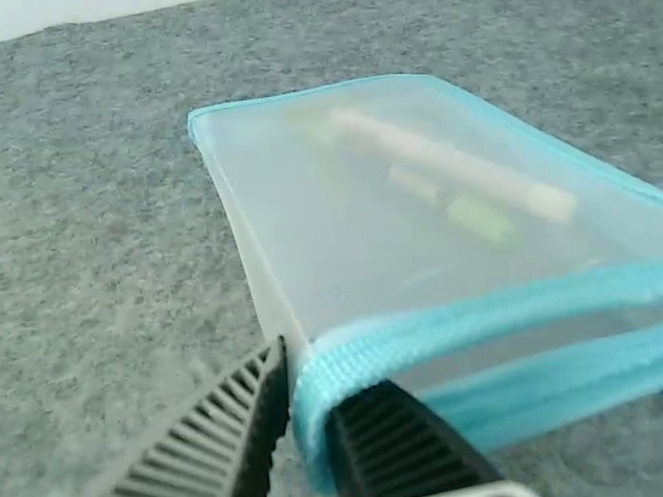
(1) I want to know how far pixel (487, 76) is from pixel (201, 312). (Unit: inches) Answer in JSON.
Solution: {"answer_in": 8.0}
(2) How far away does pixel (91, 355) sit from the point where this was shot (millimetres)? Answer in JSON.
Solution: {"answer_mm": 218}
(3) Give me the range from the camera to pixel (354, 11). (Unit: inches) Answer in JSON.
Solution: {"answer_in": 14.2}
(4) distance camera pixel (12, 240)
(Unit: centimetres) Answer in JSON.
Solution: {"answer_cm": 26.5}
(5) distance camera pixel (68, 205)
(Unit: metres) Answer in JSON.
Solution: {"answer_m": 0.276}
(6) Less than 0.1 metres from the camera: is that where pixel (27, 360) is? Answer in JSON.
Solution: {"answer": false}
